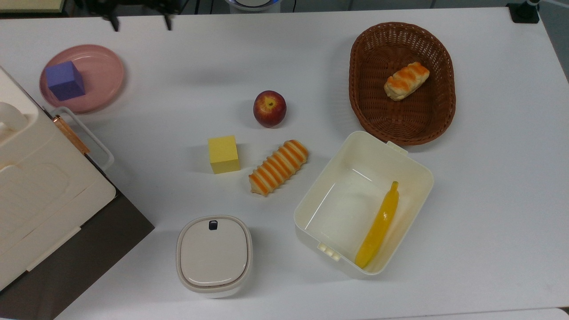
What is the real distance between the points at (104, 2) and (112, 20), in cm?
2.9
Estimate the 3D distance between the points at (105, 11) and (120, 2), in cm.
4.4
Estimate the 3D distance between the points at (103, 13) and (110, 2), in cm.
3.5
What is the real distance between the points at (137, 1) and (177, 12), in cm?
6.3
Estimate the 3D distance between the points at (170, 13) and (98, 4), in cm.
11.6
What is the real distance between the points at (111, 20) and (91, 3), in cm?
4.4
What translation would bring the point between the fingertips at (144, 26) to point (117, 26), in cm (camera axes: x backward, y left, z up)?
1.3, 4.2, -0.5
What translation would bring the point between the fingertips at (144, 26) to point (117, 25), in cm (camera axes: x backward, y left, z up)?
1.3, 4.2, -0.3
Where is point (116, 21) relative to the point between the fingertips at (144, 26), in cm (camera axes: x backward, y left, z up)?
1.6, 4.2, 0.4
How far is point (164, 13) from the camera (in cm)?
65.9
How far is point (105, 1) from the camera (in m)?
0.65
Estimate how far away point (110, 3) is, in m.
0.63
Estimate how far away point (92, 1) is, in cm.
62.6
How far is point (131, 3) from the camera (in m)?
0.64
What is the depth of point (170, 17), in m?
0.68
